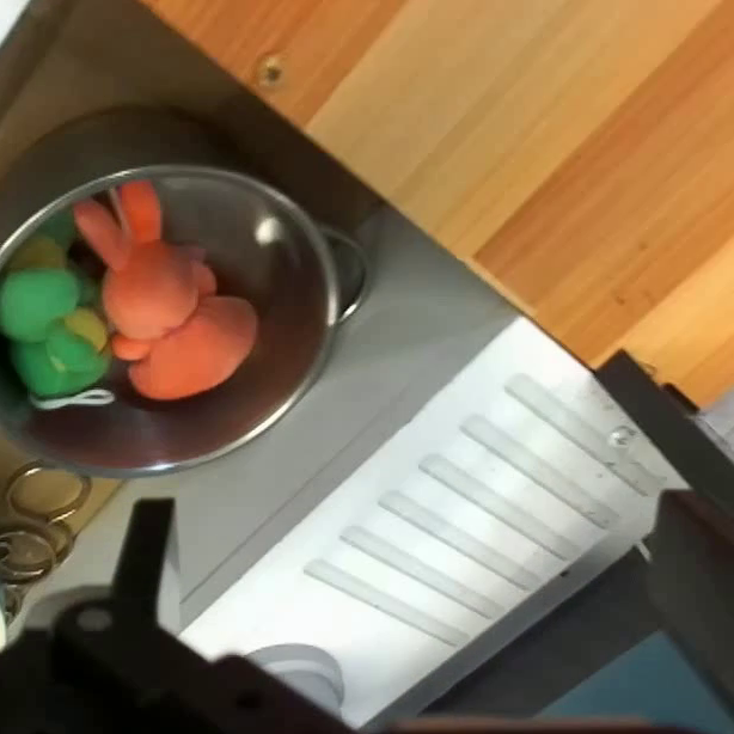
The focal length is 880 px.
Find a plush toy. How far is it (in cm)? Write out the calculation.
Pixel: (187, 330)
Edge pixels: (117, 221), (216, 385)
Apparent span = √((216 − 117)² + (385 − 221)²) = 192 px
Physical span ≈ 6.7 cm
Distance = focal length × physical span / apparent span = 880 × 6.7 / 192 = 30.7 cm
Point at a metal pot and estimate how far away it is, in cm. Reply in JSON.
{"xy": [134, 438], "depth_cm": 31.6}
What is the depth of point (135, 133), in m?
0.268
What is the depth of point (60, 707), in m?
0.104
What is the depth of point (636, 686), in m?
0.274
